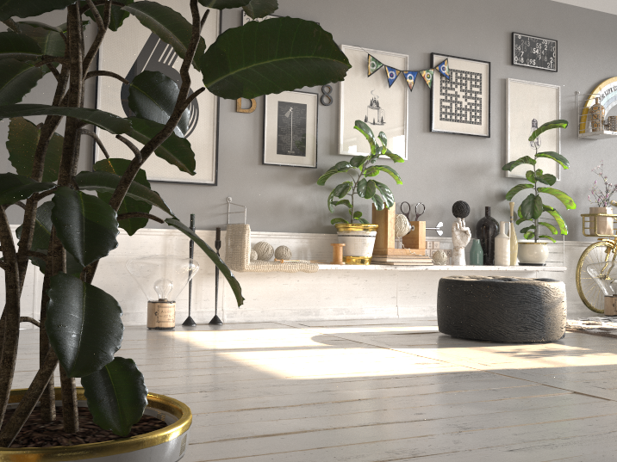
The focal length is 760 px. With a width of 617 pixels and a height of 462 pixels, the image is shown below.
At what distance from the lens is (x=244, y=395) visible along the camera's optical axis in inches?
103

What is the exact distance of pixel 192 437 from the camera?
2.03 metres

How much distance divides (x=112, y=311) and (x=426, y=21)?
537 cm

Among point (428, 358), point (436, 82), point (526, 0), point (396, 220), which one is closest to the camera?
point (428, 358)

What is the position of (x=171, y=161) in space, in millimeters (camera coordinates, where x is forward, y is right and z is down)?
(1048, -189, -97)

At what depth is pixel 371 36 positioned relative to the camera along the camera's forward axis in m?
5.55

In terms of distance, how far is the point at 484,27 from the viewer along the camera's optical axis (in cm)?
606

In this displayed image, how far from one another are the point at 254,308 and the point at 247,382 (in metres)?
2.23

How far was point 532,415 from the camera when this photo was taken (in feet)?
7.93

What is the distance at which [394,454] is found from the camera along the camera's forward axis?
6.33ft

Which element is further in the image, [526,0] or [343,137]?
[526,0]

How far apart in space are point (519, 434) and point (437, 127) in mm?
3884

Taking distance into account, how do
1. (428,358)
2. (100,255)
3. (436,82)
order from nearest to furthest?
1. (100,255)
2. (428,358)
3. (436,82)

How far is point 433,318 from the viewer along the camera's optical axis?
5.58 meters

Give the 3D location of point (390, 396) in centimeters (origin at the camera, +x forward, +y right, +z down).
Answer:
(266, 28, 57)

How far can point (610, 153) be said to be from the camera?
674 centimetres

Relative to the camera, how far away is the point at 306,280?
5274mm

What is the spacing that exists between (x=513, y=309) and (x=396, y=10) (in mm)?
2578

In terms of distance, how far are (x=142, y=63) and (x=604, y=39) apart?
13.8 ft

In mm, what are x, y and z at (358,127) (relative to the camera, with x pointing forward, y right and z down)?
(4983, 324, -679)

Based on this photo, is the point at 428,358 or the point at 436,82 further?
the point at 436,82

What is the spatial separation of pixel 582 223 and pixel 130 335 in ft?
13.0

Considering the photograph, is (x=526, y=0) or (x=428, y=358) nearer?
(x=428, y=358)
